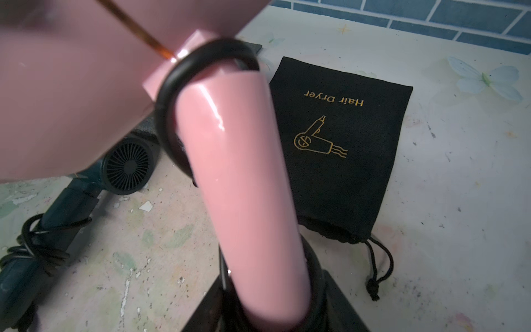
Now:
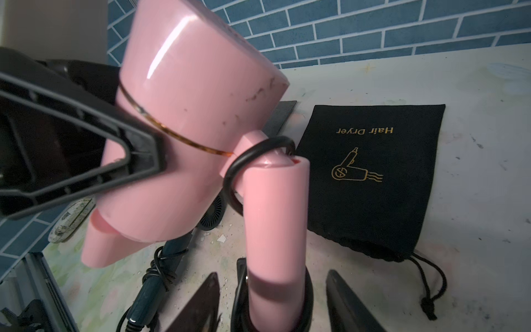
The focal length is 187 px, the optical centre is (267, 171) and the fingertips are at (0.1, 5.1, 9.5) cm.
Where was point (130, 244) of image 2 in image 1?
out of view
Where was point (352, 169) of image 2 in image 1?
[316, 140]
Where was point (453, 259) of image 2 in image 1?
[399, 242]
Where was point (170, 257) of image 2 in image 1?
[56, 230]
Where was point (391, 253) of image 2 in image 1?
[347, 235]
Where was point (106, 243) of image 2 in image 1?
out of view
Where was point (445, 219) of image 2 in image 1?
[396, 202]
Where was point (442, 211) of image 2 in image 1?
[395, 194]
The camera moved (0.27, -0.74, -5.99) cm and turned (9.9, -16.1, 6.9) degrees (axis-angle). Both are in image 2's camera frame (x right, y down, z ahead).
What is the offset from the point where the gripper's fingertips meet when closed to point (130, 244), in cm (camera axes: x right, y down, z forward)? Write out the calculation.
Match in image 1: out of view, so can't triangulate
Depth: about 11.4 cm
Right of the camera: about -8.4 cm
Down from the camera: about 4.1 cm
Offset = (right, down, depth) - fingertips = (-8.4, 4.1, 11.4) - (0.1, 5.1, 9.5) = (-8.5, -1.0, 1.9) cm
Is that point where the fingertips would close? no
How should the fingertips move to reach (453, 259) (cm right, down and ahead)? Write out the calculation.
Match in image 1: (399, 242)
Lens distortion: small
Without the rotation = (399, 242) rotated by (-9.9, 16.1, -6.9) degrees = (537, 286)
Parallax in x = 537 - 453 = 84 px
Pixels from centre = 537 - 267 = 270 px
Depth = (focal length * move right - pixels from centre * move ahead) / parallax = (187 * 0.27 - 270 * (-5.99)) / 84 = (50.49 - (-1617.3)) / 84 = 1667.79 / 84 = 19.9 cm
Right of the camera: about 19.9 cm
Down from the camera: about 8.8 cm
Offset = (right, down, depth) - fingertips = (19.9, 8.8, 19.9) - (0.1, 5.1, 9.5) = (19.8, 3.7, 10.4) cm
Is that point where the fingertips would close? no
